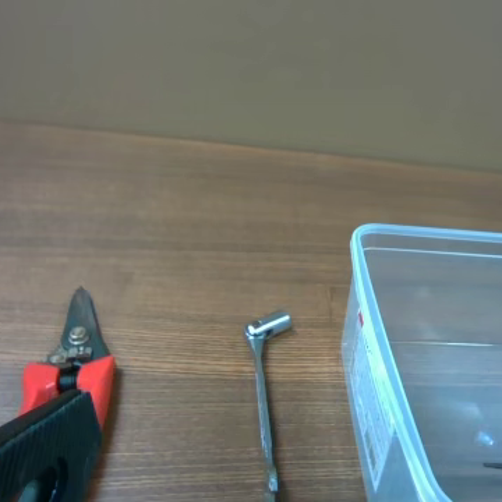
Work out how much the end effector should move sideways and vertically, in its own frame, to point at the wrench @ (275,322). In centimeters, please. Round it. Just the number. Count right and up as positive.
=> -3, -12
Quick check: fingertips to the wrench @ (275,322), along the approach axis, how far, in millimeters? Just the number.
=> 201
